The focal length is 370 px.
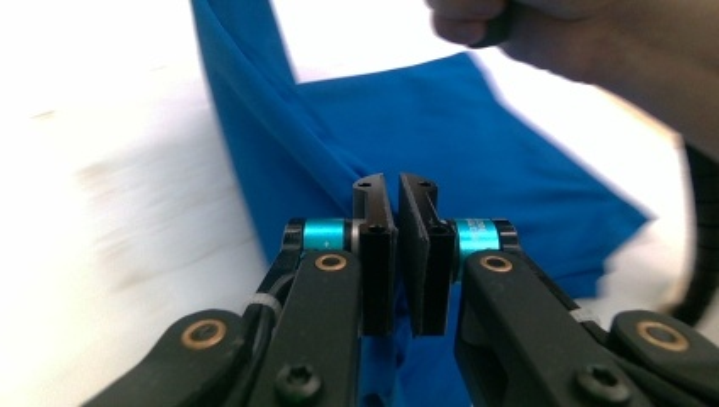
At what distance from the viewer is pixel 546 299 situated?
6.4 cm

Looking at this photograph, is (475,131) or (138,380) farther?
(475,131)

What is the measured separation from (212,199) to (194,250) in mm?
32

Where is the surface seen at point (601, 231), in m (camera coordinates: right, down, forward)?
(0.166, 0.019, 0.251)

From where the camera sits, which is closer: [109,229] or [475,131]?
[109,229]

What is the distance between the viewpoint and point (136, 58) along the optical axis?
0.255 metres

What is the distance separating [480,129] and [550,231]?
0.102 metres

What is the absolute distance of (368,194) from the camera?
10.6cm

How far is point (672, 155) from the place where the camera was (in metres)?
0.371

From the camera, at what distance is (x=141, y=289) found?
0.154 m

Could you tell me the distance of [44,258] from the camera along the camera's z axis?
0.152 meters

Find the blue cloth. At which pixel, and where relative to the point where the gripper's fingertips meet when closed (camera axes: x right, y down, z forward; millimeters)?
(473,160), offset (74, -34, 160)

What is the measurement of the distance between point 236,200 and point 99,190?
0.065m

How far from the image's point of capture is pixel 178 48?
275mm

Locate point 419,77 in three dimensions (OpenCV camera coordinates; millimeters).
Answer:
(53, -112, 327)

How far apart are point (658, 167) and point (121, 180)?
1.430 ft

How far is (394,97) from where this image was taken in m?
0.299

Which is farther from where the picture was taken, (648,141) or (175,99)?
(648,141)
